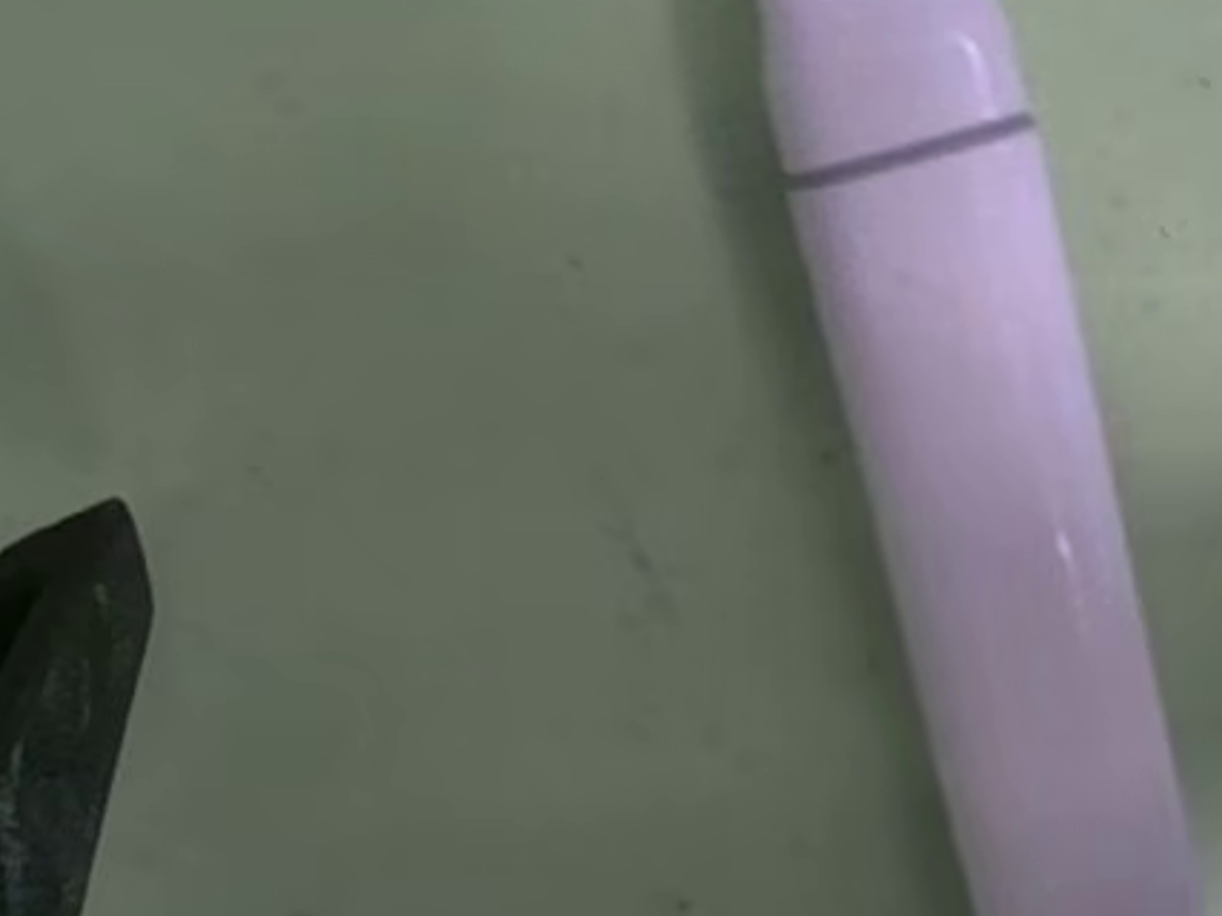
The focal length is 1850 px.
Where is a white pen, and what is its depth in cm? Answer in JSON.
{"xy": [1014, 659], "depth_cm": 11.9}
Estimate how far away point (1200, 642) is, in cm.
13.4
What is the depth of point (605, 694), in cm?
13.4
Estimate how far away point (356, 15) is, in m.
0.122
